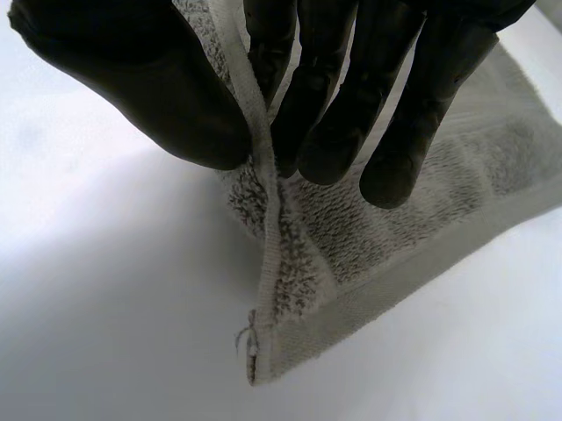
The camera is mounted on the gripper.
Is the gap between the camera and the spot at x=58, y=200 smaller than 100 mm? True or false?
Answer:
false
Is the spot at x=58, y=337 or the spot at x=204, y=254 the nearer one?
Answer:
the spot at x=58, y=337
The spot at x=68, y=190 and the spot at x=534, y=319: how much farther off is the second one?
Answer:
72 mm
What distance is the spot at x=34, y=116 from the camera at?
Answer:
144 mm
